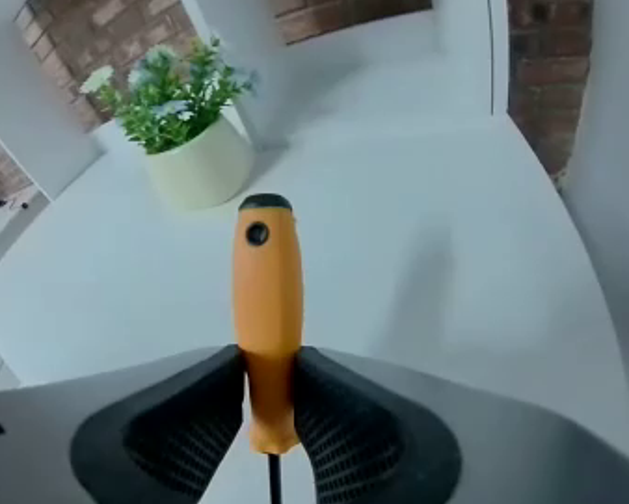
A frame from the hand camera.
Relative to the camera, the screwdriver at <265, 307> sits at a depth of 10.2cm.
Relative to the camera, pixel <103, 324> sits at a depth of 23.2cm.
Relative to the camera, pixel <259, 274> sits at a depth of 10.0cm.
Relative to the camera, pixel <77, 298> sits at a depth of 26.8cm.
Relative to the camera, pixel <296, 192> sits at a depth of 27.0cm.
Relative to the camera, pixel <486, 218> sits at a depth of 19.3cm.
